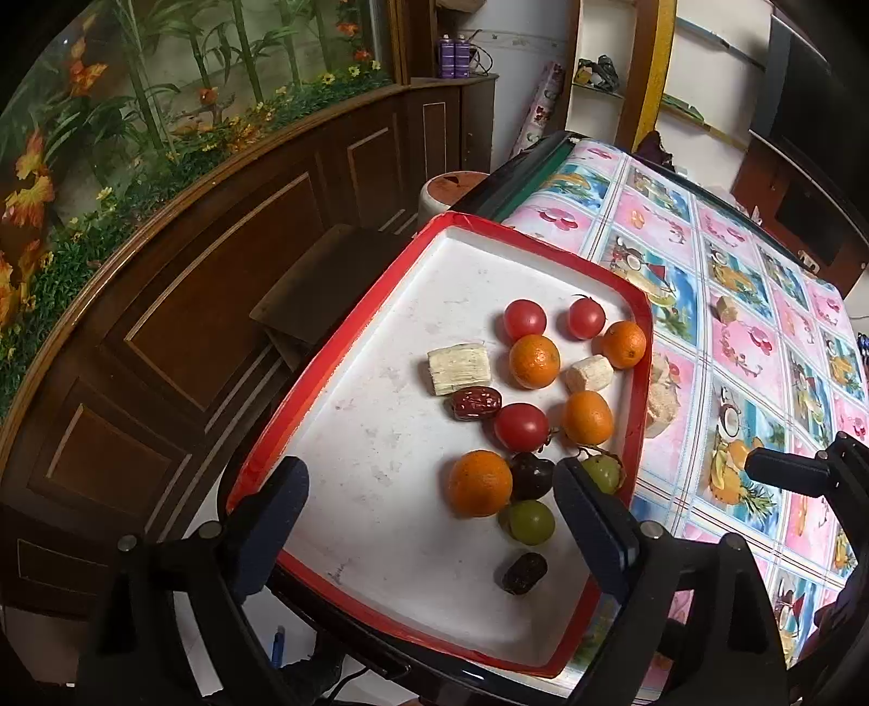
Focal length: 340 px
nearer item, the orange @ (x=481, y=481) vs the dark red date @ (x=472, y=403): orange
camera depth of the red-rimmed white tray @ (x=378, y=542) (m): 0.163
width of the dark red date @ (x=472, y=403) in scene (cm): 1.9
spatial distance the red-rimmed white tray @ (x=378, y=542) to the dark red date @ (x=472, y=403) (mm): 95
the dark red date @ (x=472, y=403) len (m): 0.029
